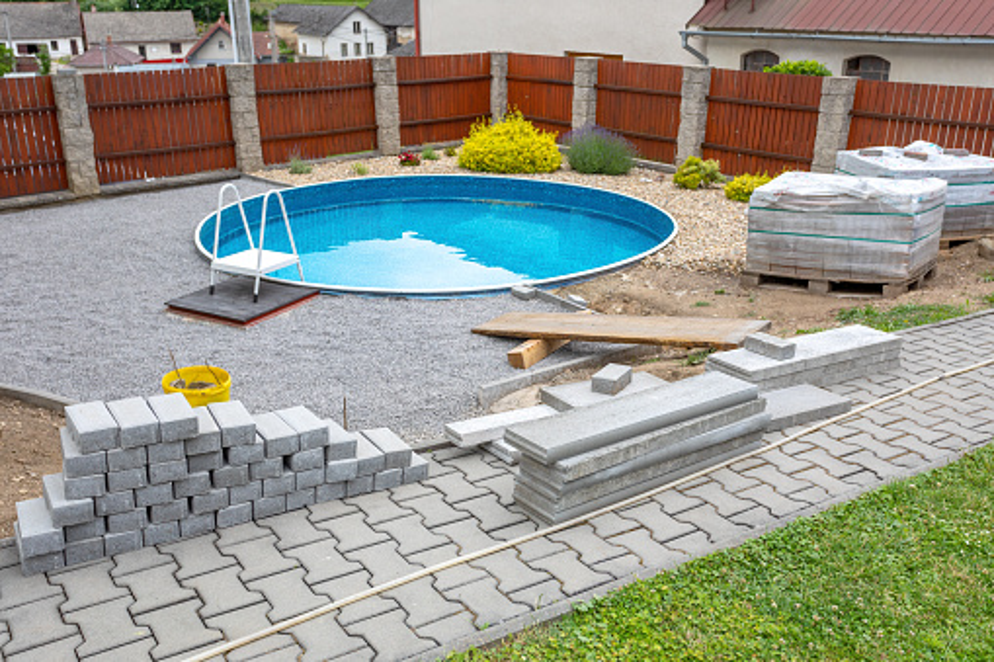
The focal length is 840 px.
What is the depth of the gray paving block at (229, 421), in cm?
473.4
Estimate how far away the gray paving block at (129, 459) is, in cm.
443.4
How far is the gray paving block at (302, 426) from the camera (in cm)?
500.8
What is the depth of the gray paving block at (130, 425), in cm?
440.2
